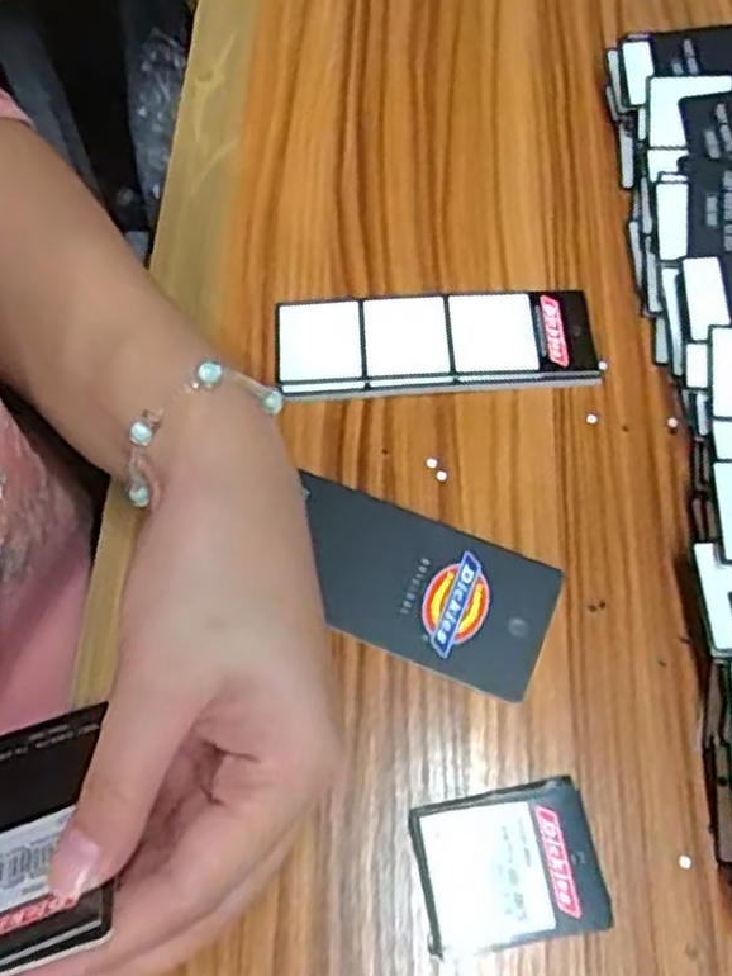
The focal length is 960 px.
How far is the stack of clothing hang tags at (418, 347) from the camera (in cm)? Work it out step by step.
Edges: (273, 353), (592, 334)
True size ≈ 12.3 cm
Apparent size = √((592 − 273)² + (353 − 334)²) = 320 px
Depth = focal length × true size ÷ apparent size = 960 × 12.3 ÷ 320 = 36.9 cm
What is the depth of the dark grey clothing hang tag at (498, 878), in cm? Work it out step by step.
Edges: (420, 885), (596, 851)
True size ≈ 5.3 cm
Apparent size = √((596 − 420)² + (885 − 851)²) = 179 px
Depth = focal length × true size ÷ apparent size = 960 × 5.3 ÷ 179 = 28.4 cm
